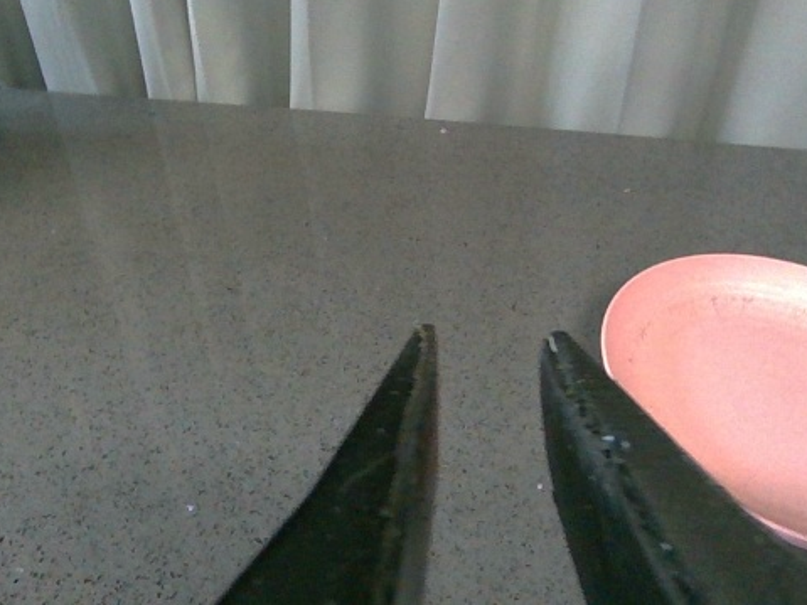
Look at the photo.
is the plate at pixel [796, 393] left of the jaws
Nope

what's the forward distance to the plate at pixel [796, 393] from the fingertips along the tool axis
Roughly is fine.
Around 22 centimetres

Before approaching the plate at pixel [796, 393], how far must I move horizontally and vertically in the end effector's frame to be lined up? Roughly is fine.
Right: 22 centimetres; down: 23 centimetres

